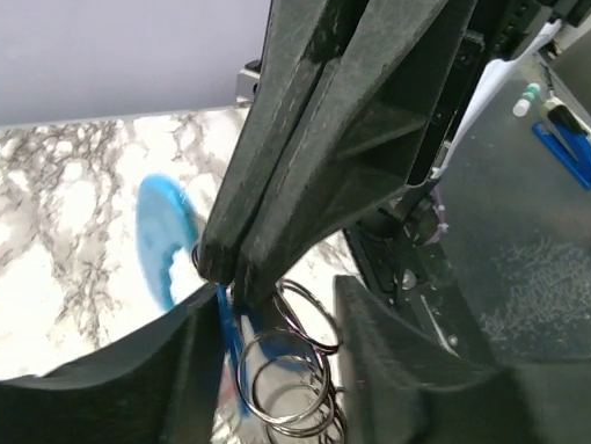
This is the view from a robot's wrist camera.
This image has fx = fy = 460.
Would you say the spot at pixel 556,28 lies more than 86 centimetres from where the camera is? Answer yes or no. no
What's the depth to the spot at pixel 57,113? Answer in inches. The depth is 26.6 inches.
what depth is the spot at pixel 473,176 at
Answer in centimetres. Its depth is about 73.4 centimetres.
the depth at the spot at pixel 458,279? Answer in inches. I'd say 24.4 inches.
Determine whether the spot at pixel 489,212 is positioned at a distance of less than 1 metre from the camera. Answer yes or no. yes
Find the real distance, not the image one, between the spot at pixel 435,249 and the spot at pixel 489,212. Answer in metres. About 0.130 metres.
